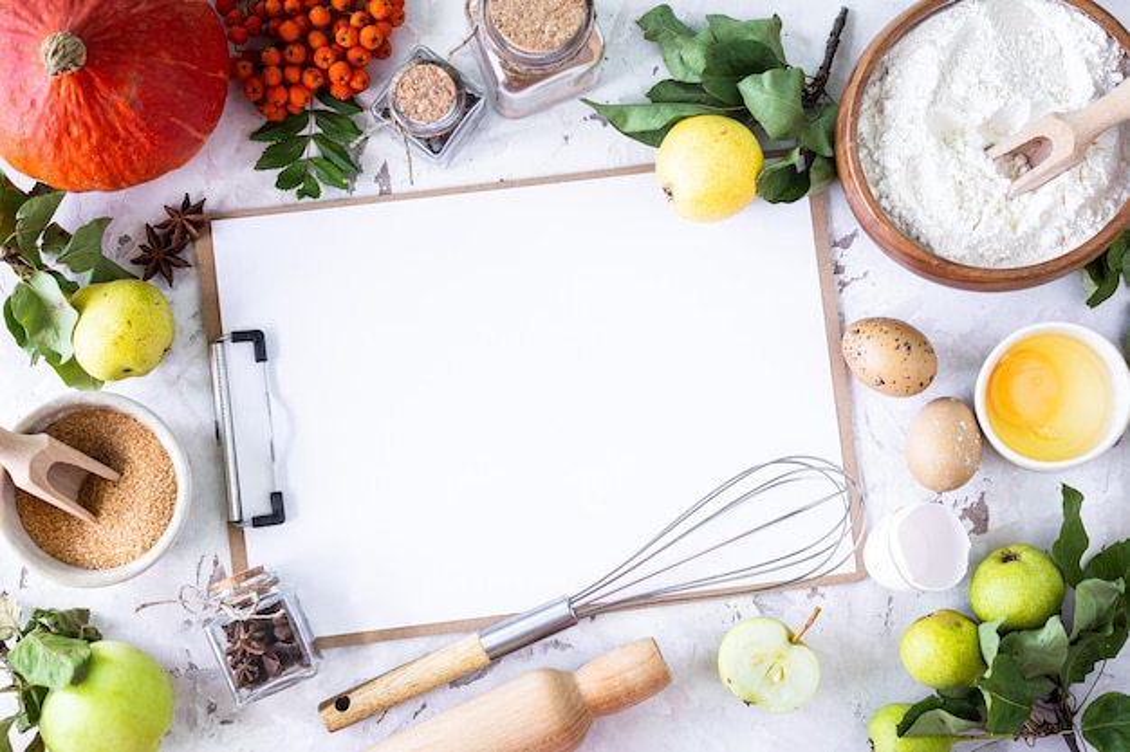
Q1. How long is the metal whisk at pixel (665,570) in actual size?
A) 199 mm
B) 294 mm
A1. B

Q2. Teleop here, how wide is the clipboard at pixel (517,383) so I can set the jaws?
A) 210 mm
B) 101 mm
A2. A

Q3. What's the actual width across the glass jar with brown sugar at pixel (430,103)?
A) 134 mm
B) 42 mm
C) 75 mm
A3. B

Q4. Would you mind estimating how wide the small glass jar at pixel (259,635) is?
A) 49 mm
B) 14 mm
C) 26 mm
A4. A

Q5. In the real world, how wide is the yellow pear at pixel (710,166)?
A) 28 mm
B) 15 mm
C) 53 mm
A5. C

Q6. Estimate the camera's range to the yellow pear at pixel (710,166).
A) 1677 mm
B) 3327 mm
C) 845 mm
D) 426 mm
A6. C

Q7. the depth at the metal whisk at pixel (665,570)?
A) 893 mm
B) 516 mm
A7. A

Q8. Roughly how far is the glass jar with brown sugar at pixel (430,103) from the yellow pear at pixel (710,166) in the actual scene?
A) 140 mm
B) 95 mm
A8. A

